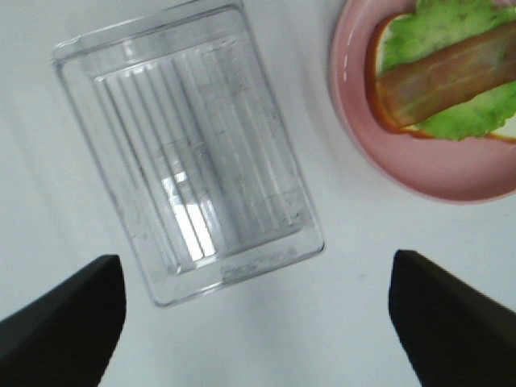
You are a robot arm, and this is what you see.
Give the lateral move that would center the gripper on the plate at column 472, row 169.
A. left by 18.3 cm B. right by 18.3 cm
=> B
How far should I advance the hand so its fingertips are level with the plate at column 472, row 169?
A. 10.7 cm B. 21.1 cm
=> B
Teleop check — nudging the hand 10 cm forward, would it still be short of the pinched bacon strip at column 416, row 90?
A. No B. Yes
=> B
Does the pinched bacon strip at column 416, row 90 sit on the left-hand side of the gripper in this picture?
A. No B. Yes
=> A
